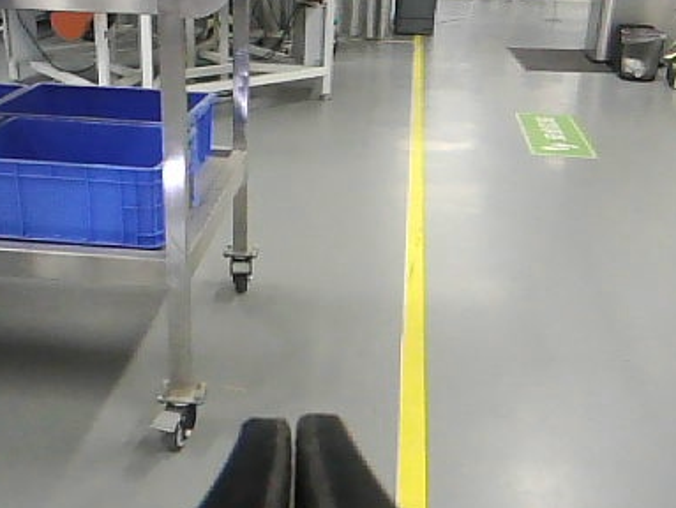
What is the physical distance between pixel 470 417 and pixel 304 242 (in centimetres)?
103.7

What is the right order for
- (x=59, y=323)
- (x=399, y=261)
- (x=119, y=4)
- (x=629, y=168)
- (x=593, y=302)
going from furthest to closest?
(x=629, y=168) → (x=399, y=261) → (x=593, y=302) → (x=59, y=323) → (x=119, y=4)

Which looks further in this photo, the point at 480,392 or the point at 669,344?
the point at 669,344

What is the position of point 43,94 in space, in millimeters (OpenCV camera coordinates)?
(-728, -396, 2136)

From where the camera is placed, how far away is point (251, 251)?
2.419m

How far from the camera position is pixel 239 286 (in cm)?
239.6

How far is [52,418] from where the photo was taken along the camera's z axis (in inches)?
70.54

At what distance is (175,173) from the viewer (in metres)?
1.535

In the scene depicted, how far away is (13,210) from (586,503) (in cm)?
121.3

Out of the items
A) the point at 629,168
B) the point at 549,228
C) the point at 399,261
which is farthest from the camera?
the point at 629,168

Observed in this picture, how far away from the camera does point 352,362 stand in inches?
81.79

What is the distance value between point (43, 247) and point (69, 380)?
426 mm

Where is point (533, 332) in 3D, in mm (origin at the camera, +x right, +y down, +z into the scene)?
(500, 202, 2273)

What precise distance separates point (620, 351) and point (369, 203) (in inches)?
46.14

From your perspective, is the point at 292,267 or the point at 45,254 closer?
the point at 45,254

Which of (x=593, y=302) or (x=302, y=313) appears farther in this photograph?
(x=593, y=302)

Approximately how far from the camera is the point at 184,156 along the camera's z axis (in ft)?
5.025

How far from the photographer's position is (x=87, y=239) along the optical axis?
1.676 m

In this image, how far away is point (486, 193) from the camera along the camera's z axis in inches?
129.47

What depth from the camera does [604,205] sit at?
322.4cm

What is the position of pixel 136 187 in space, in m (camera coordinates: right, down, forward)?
(-0.377, -0.124, 1.624)

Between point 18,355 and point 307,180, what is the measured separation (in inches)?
61.29

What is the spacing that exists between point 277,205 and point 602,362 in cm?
131.7
